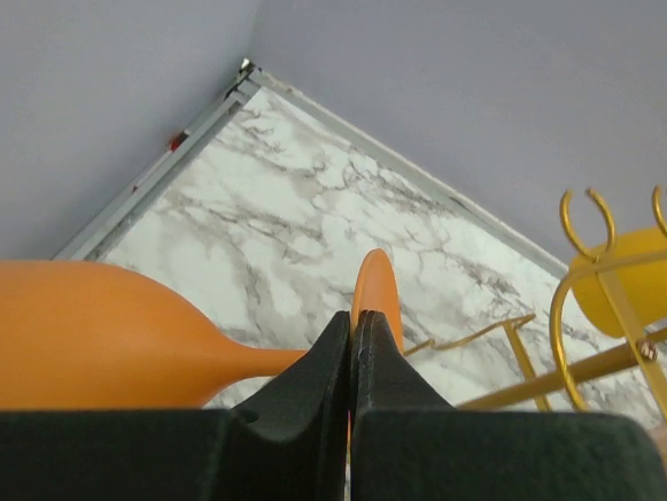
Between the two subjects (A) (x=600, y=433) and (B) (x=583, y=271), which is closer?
(A) (x=600, y=433)

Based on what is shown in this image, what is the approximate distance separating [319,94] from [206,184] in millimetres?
234

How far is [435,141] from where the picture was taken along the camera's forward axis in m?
0.674

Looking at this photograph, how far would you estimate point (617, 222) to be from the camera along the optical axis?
0.642 meters

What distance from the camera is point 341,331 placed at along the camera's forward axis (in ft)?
0.400

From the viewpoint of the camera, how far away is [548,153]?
0.613m

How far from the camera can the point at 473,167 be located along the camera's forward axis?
26.68 inches

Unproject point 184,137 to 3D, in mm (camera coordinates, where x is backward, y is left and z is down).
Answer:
(-596, 171, -131)

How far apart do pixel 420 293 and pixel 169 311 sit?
44.6 cm

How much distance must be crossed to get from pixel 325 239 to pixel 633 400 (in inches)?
18.70

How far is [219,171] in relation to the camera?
572mm

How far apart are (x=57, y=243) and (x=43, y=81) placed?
189 mm

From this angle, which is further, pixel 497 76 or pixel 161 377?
pixel 497 76

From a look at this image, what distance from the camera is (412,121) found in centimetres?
66.6

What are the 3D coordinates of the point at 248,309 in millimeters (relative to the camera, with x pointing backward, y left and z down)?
(-501, 83, 59)

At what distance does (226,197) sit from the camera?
1.830ft

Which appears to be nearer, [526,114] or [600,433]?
[600,433]

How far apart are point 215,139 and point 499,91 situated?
0.343 meters

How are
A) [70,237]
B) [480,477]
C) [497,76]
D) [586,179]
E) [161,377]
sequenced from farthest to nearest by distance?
[586,179] → [497,76] → [70,237] → [161,377] → [480,477]

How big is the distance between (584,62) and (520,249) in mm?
275

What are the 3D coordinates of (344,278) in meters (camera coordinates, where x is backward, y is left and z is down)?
(-0.562, -0.014, 0.032)

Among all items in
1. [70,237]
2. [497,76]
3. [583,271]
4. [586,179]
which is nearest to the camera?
[583,271]

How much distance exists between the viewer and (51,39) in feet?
1.059
